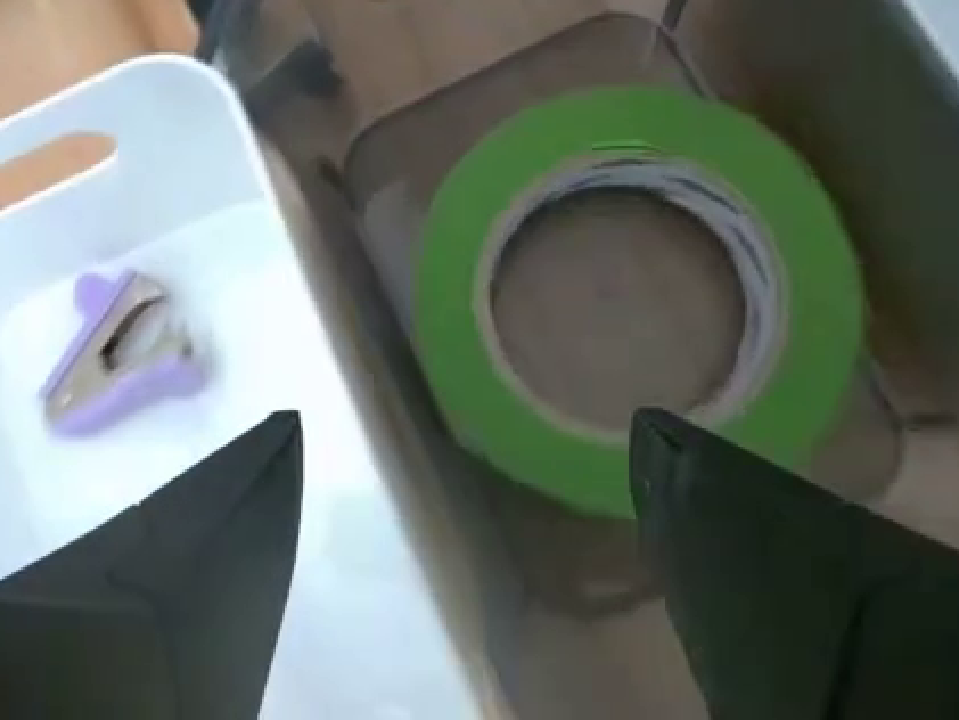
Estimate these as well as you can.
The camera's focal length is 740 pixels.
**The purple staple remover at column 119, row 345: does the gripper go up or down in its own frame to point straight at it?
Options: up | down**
down

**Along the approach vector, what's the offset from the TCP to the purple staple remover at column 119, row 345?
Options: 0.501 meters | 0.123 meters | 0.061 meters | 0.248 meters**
0.123 meters

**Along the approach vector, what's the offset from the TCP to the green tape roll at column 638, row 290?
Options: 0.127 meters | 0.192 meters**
0.127 meters

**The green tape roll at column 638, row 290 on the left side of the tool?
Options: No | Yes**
No

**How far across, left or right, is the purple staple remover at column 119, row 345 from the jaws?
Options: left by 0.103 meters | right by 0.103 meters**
left by 0.103 meters

